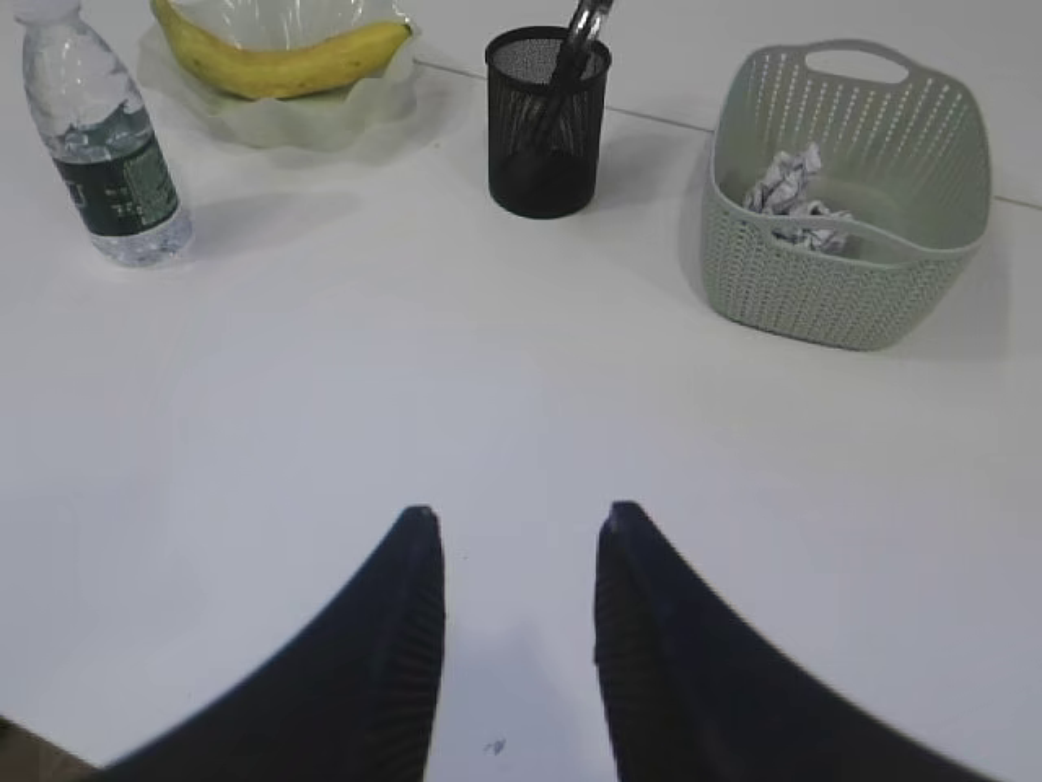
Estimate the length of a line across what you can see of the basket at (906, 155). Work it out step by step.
Real span: about 17.7 cm
Edges: (712, 170), (988, 217)
Span in pixels = sqrt((988 - 712)^2 + (217 - 170)^2) = 280 px
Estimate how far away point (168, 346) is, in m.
0.484
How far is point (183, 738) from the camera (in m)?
0.064
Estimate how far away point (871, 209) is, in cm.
57.9
